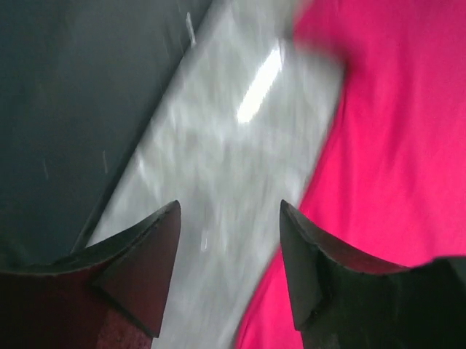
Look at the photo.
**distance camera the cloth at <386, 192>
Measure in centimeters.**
24.6

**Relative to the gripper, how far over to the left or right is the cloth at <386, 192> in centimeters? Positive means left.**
-13.2

